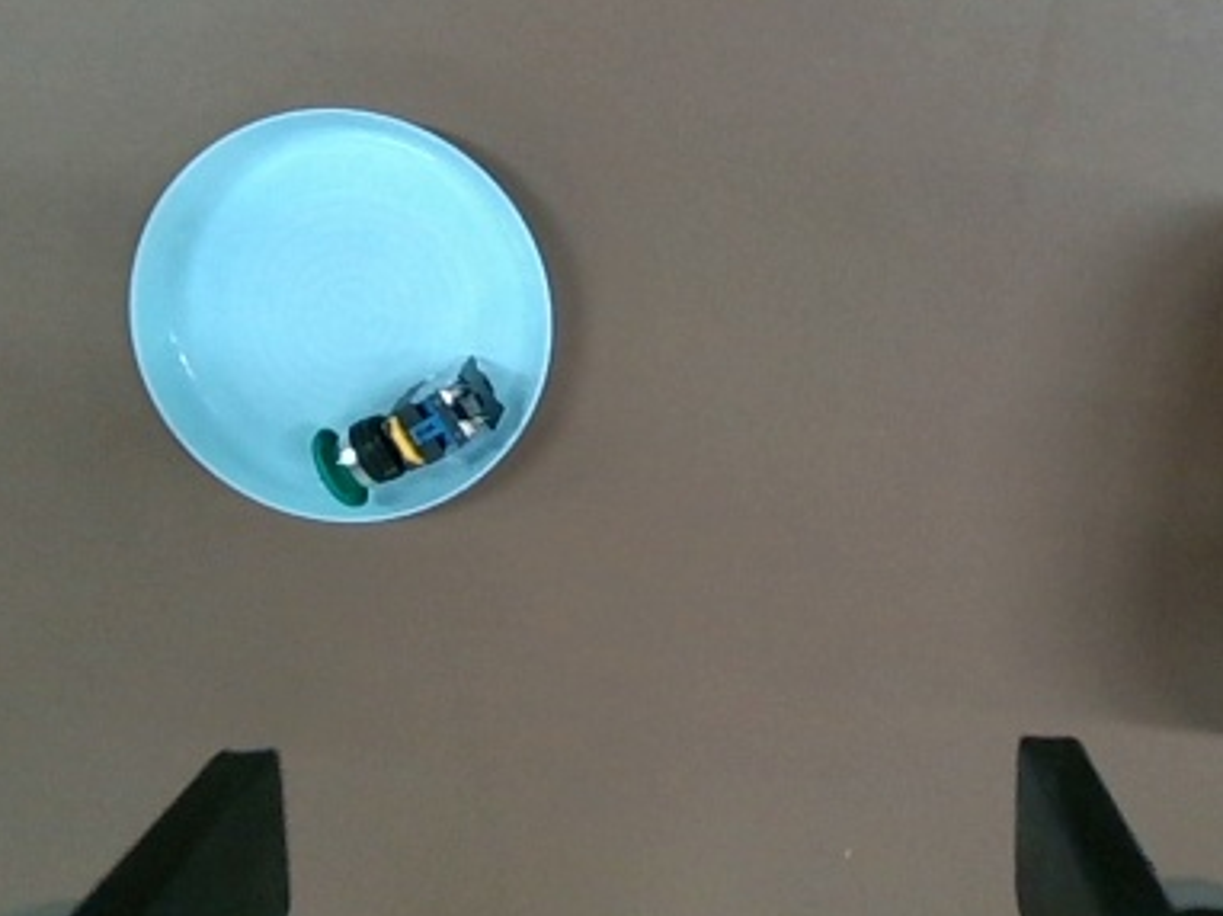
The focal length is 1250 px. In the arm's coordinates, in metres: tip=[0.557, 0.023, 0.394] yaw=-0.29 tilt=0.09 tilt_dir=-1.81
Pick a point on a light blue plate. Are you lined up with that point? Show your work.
Light blue plate: at (331, 254)
Going straight down, the gripper lands at: (709, 278)
Offset right in the picture ≈ -0.169 m
Offset up in the picture ≈ 0.015 m
Picture right, in the arm's axes = (cos(yaw), sin(yaw)) = (cos(-0.29), sin(-0.29)) = (0.958, -0.286)
Picture up, in the arm's axes = (-sin(yaw), cos(yaw)) = (0.286, 0.958)
Move = offset right · picture right + offset up · picture up = -0.169 · (0.958, -0.286) + 0.015 · (0.286, 0.958) = (-0.158, 0.063) m
New position = tip + move = (0.557, 0.023) + (-0.158, 0.063) = (0.399, 0.086) m
Distance to move = √((-0.158)² + 0.063²) = 0.170 m
Lined up (within 0.02 m)? 0.170 ≥ 0.02, so no
